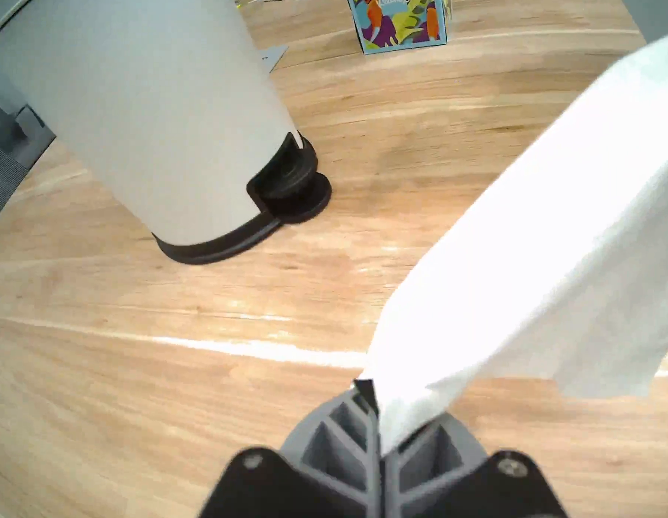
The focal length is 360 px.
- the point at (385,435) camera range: 8.6 centimetres
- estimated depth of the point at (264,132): 29.5 centimetres
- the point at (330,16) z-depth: 64.0 centimetres
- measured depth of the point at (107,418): 27.0 centimetres
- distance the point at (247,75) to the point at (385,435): 27.1 centimetres
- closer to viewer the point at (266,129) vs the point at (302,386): The point at (302,386)
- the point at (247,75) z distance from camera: 27.3 centimetres
